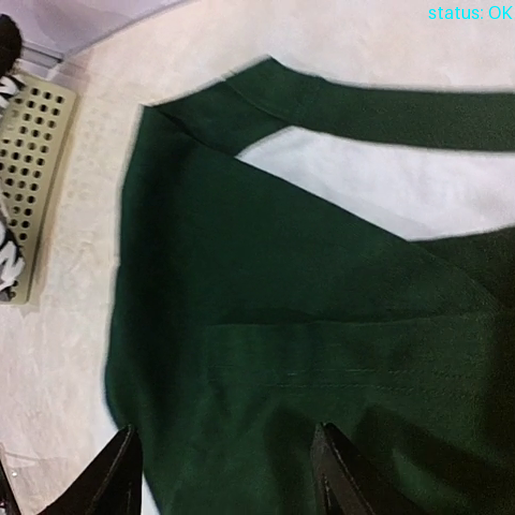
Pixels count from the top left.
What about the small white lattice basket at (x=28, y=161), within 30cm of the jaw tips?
No.

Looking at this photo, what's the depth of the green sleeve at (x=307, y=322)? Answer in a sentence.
I'd say 12.5cm.

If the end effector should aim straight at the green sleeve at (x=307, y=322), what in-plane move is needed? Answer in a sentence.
2.9cm right and 1.4cm up should do it.

